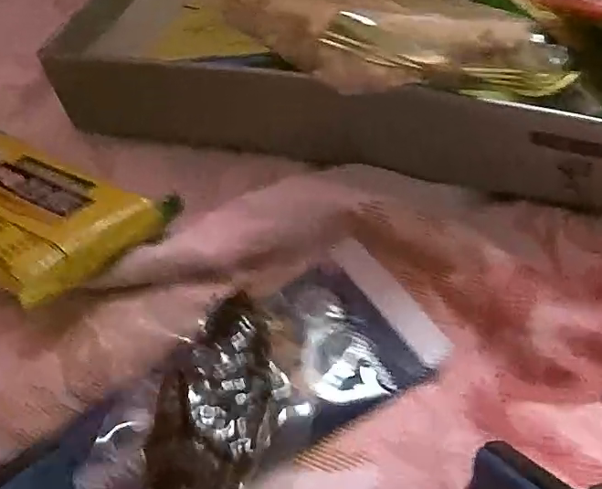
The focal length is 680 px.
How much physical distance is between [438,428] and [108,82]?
156mm

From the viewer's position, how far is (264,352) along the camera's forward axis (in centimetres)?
16.7

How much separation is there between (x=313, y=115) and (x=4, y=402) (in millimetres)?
121

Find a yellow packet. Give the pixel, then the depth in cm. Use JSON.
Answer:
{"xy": [26, 211], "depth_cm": 19.9}

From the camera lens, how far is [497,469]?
0.120 metres

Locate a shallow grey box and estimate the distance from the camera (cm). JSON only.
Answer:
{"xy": [355, 134], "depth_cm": 19.9}

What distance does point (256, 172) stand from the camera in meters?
0.220

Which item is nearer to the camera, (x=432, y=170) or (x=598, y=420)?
(x=598, y=420)

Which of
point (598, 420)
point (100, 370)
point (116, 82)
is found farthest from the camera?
point (116, 82)

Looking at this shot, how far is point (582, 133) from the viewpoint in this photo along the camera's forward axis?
163 millimetres

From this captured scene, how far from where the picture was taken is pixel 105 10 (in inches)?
10.28

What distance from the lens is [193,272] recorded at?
194 mm

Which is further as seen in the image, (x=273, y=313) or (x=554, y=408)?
(x=273, y=313)

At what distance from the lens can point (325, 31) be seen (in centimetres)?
17.3

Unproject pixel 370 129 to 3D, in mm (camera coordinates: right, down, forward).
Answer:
(20, -33, 194)

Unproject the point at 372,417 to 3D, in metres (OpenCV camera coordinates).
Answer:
(0.018, 0.042, 0.162)

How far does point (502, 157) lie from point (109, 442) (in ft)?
0.418

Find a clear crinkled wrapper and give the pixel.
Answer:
[209, 455]

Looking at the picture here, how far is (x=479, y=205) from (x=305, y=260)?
52 mm

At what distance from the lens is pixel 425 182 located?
200 millimetres
